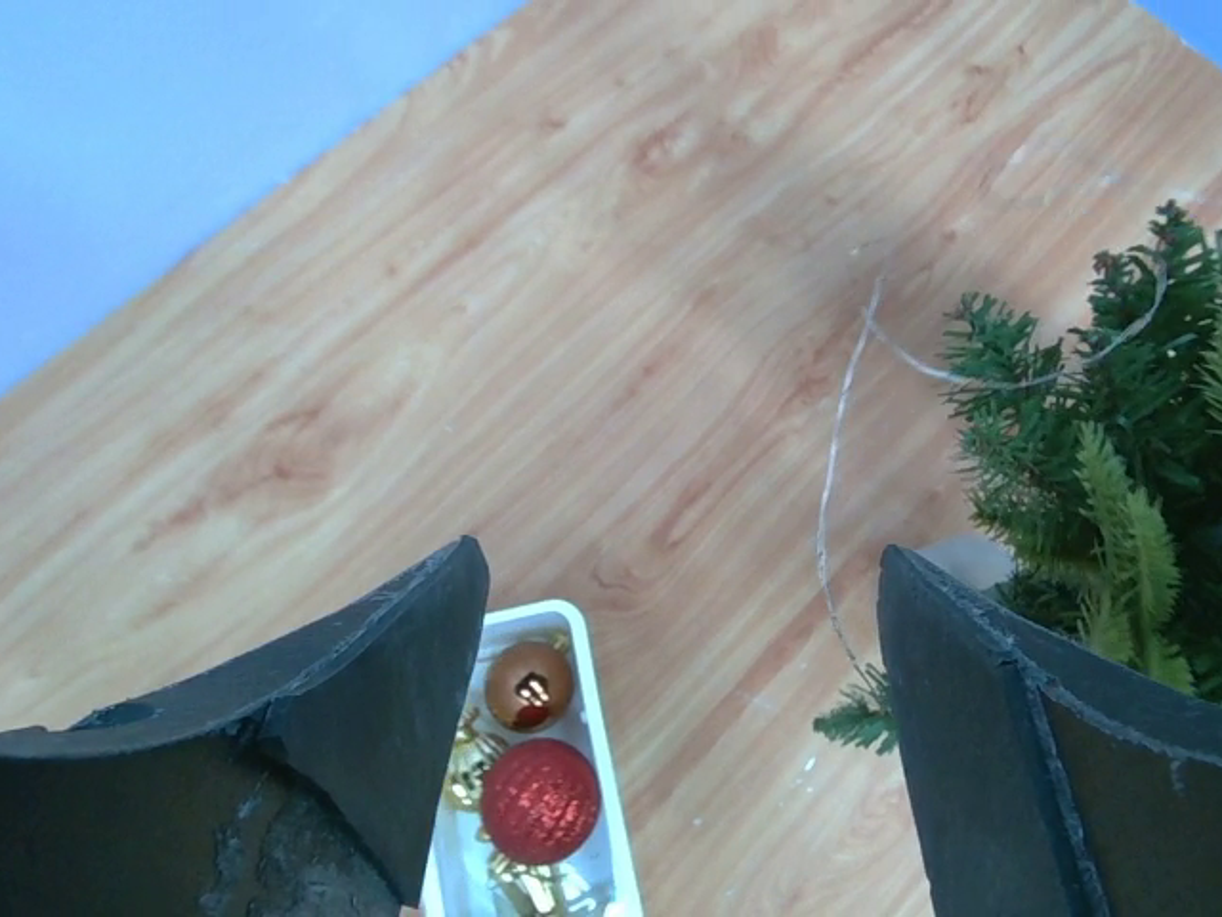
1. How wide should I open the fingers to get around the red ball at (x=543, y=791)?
Around 0.055 meters across.
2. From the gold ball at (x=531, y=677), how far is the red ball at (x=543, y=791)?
My estimate is 0.064 meters.
